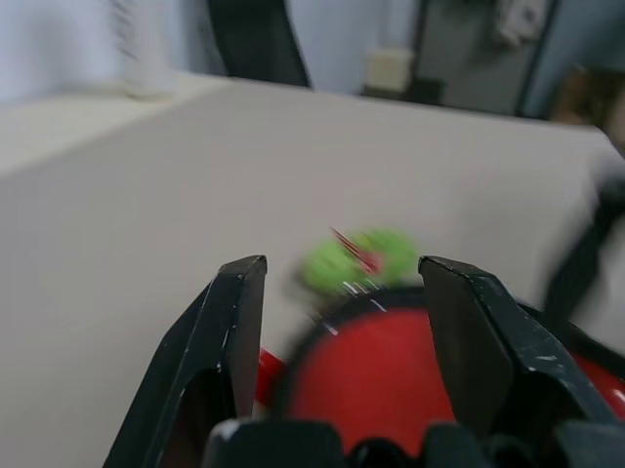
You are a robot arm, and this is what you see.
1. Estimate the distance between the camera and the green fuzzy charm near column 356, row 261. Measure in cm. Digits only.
25.9
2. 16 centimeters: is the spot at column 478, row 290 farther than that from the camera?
No.
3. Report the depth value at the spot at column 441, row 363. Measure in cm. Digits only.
8.7
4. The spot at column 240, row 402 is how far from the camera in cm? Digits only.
6.7
